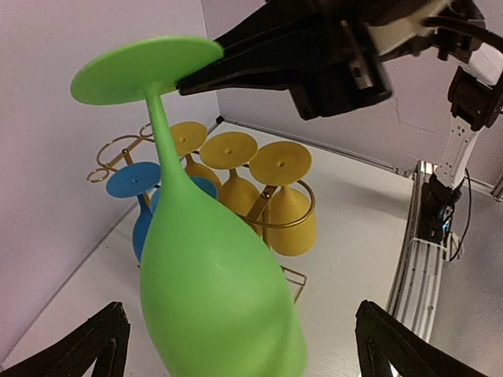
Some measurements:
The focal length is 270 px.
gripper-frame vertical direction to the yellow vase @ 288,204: Down.
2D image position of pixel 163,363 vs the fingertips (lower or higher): Lower.
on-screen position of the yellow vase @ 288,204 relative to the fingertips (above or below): Above.
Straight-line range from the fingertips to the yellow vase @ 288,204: 269 mm.
